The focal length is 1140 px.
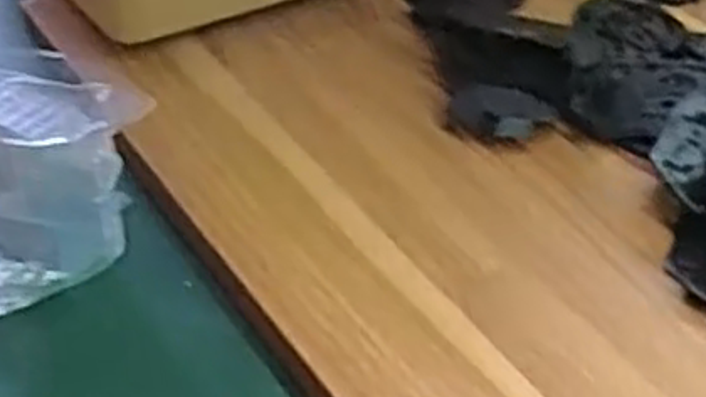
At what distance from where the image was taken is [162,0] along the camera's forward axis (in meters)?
1.42

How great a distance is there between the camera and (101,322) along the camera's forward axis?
646 mm

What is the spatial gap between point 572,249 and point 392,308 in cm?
11.3

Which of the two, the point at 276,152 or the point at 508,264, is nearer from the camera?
the point at 508,264

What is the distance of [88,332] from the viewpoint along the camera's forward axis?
2.104 ft

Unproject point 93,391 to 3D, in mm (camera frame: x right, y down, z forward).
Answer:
(-142, 106, 617)

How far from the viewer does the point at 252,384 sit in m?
0.61

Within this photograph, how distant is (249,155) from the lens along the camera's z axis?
0.72m

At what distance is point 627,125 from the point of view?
73.5cm

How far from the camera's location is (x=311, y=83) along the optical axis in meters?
0.81

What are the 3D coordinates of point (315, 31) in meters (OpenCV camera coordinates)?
(-0.028, -0.122, 0.830)

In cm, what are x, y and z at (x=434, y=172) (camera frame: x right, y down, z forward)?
(5.2, -1.7, 73.0)

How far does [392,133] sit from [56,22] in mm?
279

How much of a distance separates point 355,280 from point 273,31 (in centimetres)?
25.7

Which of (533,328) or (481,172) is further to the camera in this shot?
(481,172)

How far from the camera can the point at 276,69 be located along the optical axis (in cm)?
82.1

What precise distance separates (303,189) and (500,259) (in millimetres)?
129

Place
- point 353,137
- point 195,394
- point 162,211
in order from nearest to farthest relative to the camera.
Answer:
point 195,394 < point 162,211 < point 353,137

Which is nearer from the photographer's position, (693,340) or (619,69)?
(693,340)

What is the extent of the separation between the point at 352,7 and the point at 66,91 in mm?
303

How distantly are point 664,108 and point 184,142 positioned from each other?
30.7 centimetres

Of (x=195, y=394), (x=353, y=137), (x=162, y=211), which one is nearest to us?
(x=195, y=394)

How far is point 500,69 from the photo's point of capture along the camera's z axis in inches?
30.41
